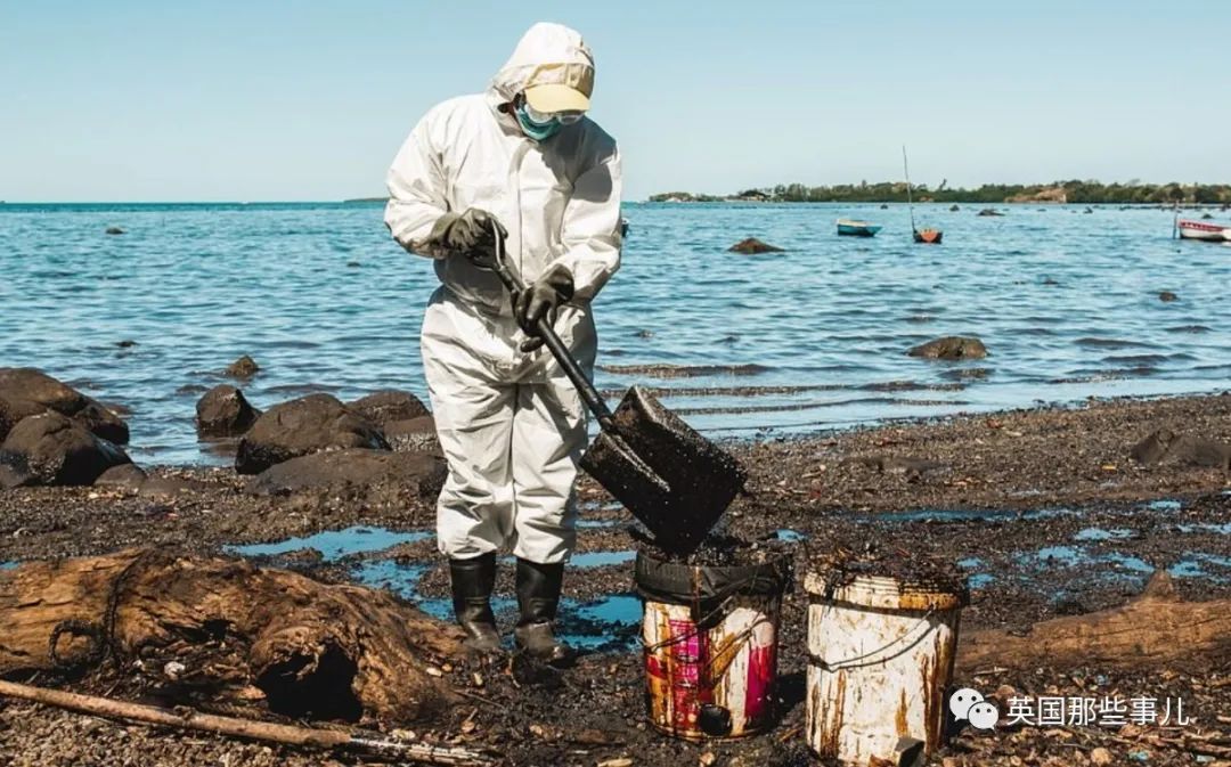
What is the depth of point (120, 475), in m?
9.688
